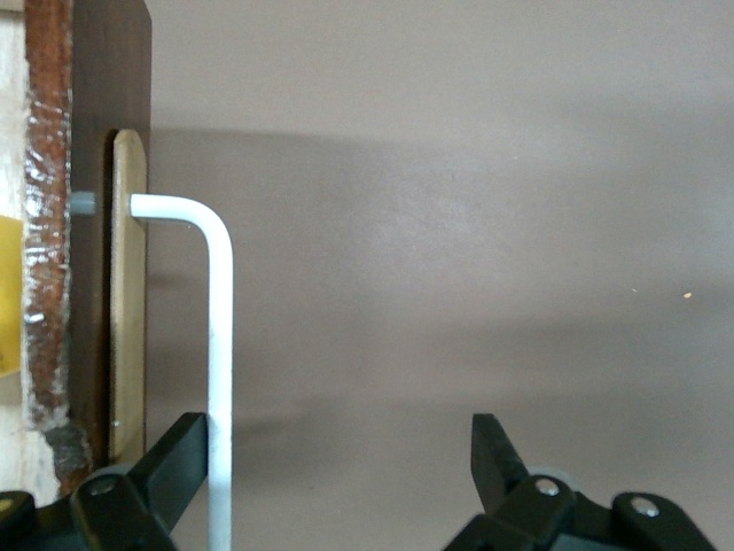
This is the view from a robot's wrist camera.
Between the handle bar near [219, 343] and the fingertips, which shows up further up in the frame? The handle bar near [219, 343].
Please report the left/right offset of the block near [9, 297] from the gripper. 10 centimetres left.
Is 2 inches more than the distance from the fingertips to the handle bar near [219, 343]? No.
